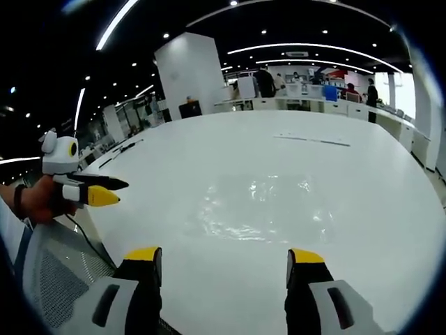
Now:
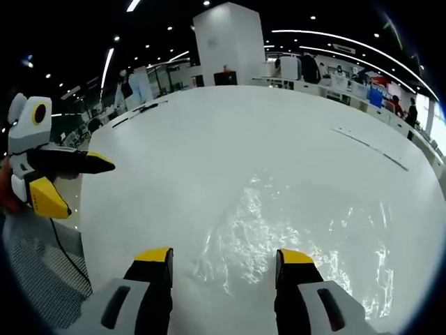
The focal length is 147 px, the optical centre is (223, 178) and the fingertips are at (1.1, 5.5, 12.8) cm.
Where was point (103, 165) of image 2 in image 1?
[121, 184]
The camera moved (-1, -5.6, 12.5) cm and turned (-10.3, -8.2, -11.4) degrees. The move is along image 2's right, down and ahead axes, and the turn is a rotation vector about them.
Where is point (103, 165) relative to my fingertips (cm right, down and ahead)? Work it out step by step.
Same point in image 1: (121, 184)
Lens distortion: too large to triangulate
Estimated depth ≈ 13.7 cm
Right of the camera ≈ -14.9 cm
Down from the camera ≈ -1.7 cm
From the fingertips = (right, down, depth) − fingertips = (-14.9, -1.7, 13.7) − (1.1, 5.5, 12.8) = (-16.0, -7.2, 0.9) cm
Would the fingertips close on that exact spot? no
